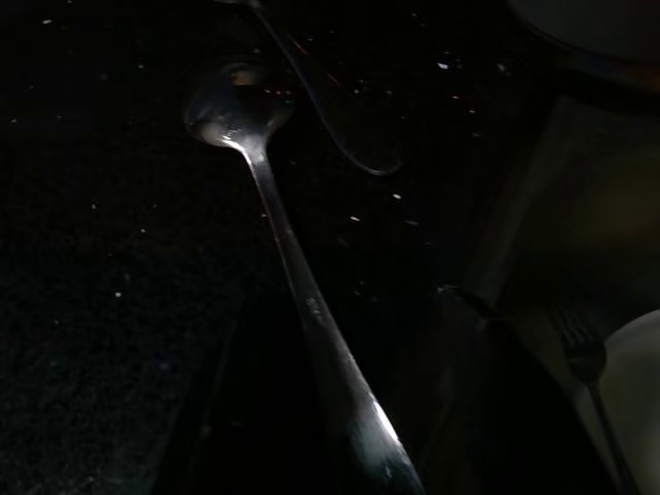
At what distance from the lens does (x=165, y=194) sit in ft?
0.439

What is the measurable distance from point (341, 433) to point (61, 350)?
0.085 m

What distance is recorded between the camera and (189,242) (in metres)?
0.126

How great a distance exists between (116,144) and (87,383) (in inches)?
3.24

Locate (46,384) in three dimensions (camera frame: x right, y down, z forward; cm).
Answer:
(-7.7, 3.9, 11.4)

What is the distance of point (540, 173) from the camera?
0.159 metres

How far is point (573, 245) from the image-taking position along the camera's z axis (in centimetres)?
15.1

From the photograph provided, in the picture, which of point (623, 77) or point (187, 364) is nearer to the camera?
point (187, 364)

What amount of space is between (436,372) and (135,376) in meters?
0.085

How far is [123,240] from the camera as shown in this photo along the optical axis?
133 mm

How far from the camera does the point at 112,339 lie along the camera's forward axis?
11.8 centimetres

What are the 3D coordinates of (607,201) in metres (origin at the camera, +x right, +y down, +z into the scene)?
(0.105, -0.014, 0.156)

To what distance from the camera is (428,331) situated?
0.130 meters

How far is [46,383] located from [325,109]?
0.410 ft

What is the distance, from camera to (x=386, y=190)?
155 millimetres

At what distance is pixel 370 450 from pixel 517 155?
13.5 centimetres

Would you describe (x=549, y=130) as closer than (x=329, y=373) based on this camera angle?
No

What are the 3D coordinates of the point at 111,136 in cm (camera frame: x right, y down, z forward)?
(-7.8, -3.8, 15.1)

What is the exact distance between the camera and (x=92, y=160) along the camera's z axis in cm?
14.7

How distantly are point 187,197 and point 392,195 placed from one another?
0.072 m
